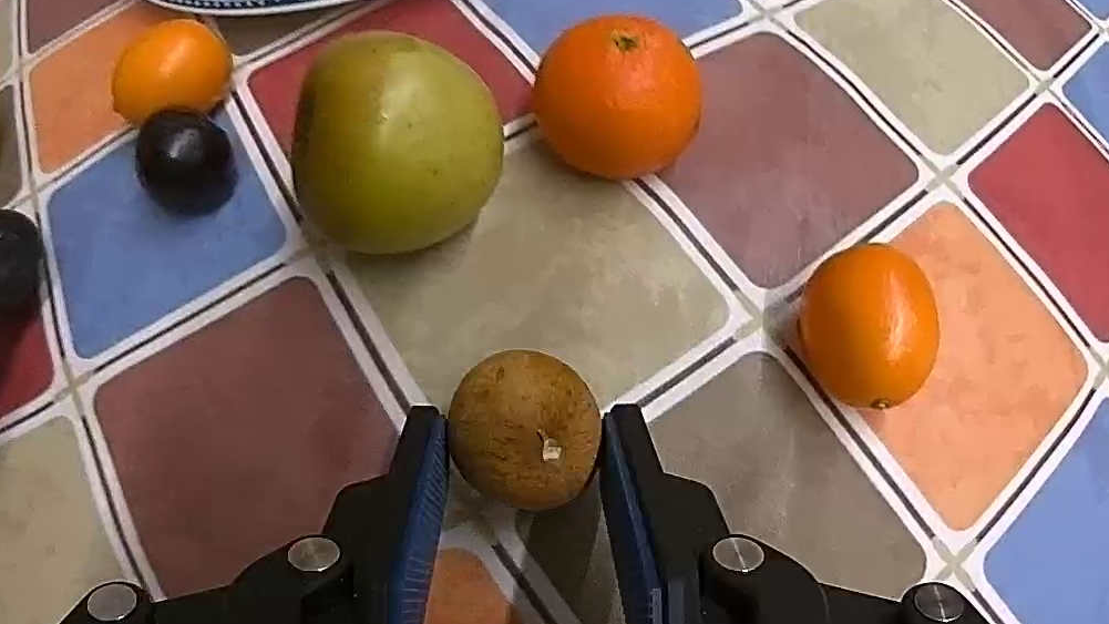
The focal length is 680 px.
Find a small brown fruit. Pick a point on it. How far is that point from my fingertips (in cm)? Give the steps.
Where the fingertips would meet: pixel (528, 431), depth ~ 12.9 cm
Small brown fruit: pixel (522, 421), depth ~ 10.6 cm
Forward = object depth - fingertip depth = 10.6 - 12.9 = -2.3 cm
Right of the fingertips ~ -0.1 cm
Down from the fingertips ~ -0.8 cm
Distance = sqrt(forward**2 + right**2 + down**2) = sqrt((-2.3)**2 + (-0.1)**2 + (-0.8)**2) = 2.4 cm
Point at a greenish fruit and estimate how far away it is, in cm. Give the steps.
Location: (399, 126)
Edges: (397, 33), (397, 253)
Apparent size = 253 - 33 = 220 px
True size ~ 4.6 cm
Distance from the camera = focal length * true size / apparent size = 680 * 4.6 / 220 = 14.2 cm
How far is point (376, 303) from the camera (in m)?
0.158
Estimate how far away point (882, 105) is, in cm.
18.2
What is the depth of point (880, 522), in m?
0.126
